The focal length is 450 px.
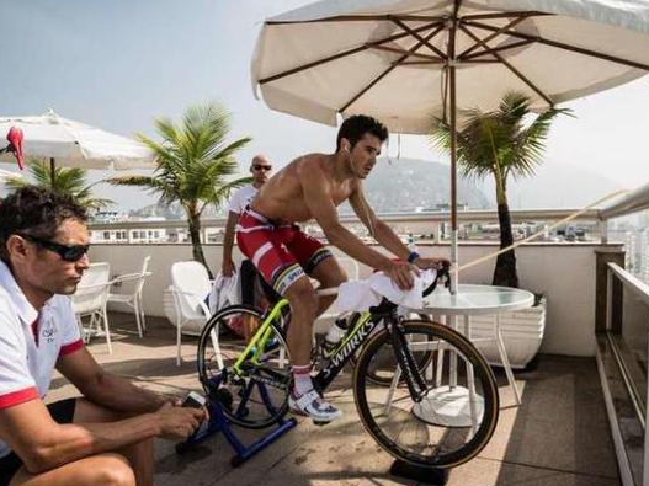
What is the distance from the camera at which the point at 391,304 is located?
2630 mm

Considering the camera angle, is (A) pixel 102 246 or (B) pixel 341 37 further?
(A) pixel 102 246

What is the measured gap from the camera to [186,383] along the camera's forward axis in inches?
166

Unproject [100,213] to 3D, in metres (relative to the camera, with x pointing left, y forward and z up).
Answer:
(5.73, 12.30, 0.75)

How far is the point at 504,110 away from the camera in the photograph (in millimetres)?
4420

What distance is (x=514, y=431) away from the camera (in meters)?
2.87

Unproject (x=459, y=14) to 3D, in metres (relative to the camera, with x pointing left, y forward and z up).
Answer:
(-0.99, 3.19, 1.66)

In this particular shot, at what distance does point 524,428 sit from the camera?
289cm

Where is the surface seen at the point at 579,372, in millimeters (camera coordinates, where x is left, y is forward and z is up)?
(-2368, 3868, -1197)

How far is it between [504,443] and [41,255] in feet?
8.84

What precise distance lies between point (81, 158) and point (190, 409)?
6.57 metres

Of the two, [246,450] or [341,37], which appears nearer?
[246,450]

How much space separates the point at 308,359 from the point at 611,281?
3.06 metres

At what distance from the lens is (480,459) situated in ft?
8.44

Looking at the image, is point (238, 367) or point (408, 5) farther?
point (238, 367)

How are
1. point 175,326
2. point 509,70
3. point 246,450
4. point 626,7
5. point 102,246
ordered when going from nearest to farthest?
point 626,7 < point 246,450 < point 509,70 < point 175,326 < point 102,246

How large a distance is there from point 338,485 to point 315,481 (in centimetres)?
13

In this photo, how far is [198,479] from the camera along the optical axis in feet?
8.57

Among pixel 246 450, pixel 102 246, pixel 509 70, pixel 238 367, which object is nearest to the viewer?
pixel 246 450

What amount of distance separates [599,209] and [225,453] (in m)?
3.68

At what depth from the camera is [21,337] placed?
1562 mm

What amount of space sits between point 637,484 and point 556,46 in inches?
122

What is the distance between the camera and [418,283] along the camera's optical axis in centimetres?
248
